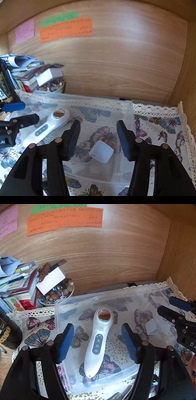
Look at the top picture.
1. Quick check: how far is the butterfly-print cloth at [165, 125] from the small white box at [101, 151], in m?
0.205 metres
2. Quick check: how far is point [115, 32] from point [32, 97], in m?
0.336 metres
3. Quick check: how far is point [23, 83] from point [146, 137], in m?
0.412 metres
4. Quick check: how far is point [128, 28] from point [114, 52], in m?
0.089 metres
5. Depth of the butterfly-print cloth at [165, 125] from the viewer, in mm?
211 millimetres
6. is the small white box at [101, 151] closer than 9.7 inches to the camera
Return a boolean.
true
